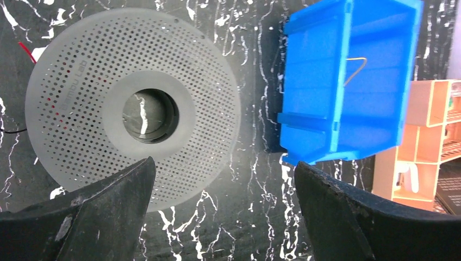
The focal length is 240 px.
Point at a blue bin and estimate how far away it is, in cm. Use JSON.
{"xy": [356, 24], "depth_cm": 38.0}
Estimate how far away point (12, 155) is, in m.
0.238
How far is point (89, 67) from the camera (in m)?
0.200
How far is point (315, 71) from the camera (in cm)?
30.6
